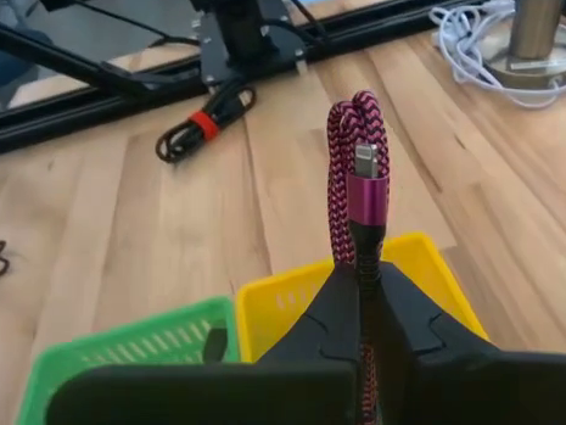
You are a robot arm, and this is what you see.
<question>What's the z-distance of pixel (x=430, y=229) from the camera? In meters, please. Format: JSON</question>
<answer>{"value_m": 0.283}</answer>
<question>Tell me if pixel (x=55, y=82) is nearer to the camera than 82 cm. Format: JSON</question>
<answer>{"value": true}</answer>
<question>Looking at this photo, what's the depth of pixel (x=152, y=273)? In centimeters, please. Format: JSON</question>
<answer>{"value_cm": 32.4}</answer>
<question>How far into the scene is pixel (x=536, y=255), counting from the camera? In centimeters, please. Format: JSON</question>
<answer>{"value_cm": 24.8}</answer>
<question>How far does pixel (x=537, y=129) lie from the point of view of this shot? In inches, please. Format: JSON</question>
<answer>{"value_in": 12.6}</answer>
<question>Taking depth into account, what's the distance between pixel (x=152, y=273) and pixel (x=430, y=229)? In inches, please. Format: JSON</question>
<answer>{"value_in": 8.6}</answer>
